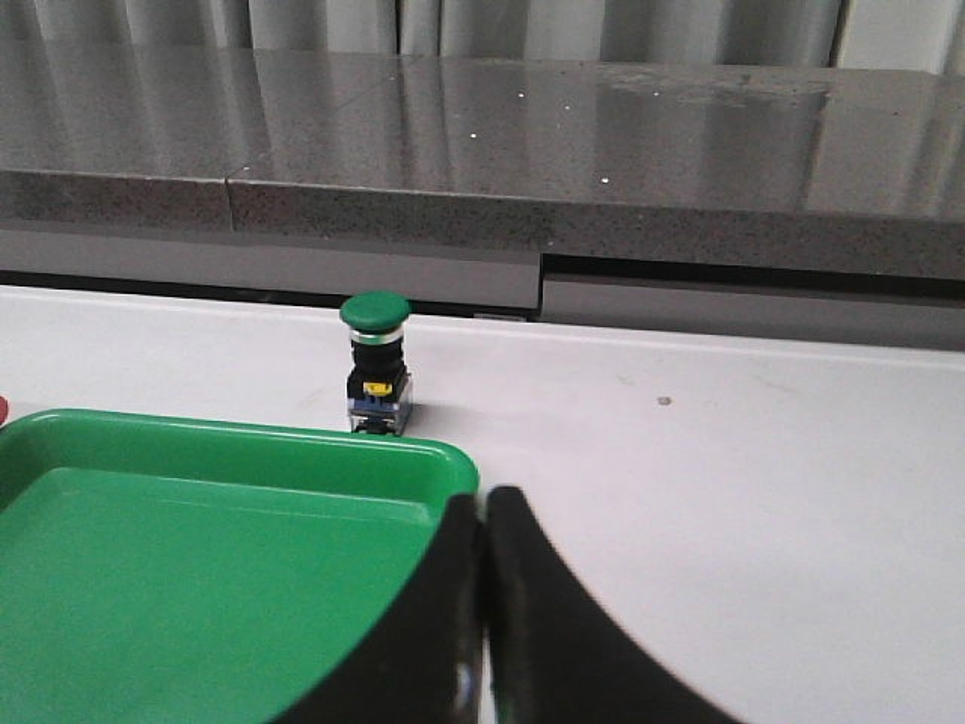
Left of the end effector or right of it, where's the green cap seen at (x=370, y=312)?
left
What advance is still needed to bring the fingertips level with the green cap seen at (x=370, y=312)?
27.8 centimetres
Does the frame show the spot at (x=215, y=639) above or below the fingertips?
below
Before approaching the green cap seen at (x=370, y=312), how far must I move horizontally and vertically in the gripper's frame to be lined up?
6.3 centimetres left, 5.2 centimetres down
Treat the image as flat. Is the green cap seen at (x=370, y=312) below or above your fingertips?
above
